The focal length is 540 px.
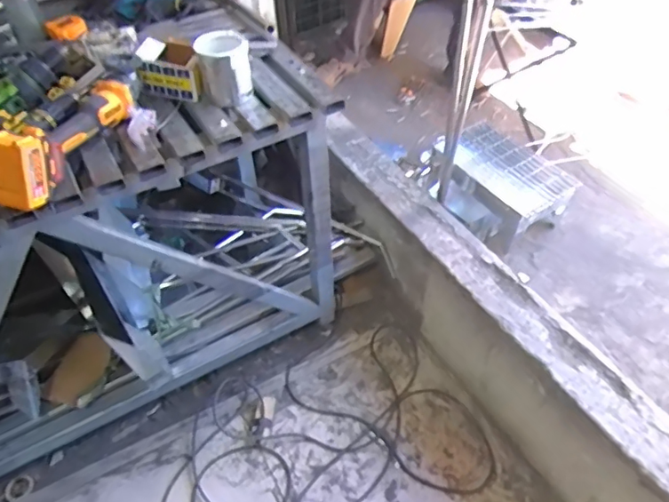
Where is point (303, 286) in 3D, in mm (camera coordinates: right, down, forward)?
(-93, 107, 1620)

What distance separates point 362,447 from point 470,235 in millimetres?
649

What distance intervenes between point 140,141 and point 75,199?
0.546ft

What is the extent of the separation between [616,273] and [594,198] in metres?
0.31

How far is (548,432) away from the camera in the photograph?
130.5 centimetres

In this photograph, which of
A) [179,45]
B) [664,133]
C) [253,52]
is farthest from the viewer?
[664,133]

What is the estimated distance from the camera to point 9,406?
135.5 centimetres

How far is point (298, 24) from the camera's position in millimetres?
2286

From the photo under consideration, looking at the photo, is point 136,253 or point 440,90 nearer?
point 136,253

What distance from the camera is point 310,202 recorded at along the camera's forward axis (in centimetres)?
127.8

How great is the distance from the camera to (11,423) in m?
1.31

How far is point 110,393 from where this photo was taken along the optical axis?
139.0cm

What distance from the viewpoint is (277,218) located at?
177.2 centimetres

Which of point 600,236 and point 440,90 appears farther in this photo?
point 440,90

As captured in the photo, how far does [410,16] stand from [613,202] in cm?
110.8

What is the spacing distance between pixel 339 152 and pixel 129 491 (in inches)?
45.07

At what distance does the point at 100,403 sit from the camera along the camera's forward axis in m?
1.38

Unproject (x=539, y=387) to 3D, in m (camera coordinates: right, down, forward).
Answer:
(0.467, 0.311, 1.236)

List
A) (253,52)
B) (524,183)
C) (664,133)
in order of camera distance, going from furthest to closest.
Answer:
(664,133) → (524,183) → (253,52)

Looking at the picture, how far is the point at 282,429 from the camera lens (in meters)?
1.50

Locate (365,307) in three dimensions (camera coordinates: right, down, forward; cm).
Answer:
(10.0, 18.3, 174.3)

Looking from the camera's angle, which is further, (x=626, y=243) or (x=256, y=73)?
(x=626, y=243)

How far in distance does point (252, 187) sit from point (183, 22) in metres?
0.62
